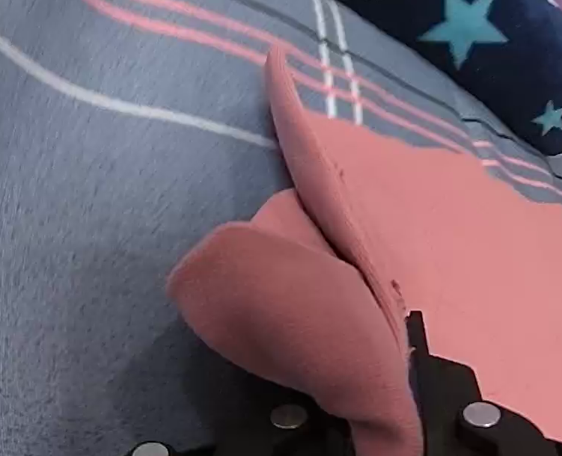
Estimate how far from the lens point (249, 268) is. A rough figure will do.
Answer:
about 3 inches
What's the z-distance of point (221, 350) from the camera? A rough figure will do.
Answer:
about 3 inches
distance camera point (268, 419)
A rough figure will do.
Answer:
about 3 inches
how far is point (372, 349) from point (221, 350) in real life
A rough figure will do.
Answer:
about 1 inch
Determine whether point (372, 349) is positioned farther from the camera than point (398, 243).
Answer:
no
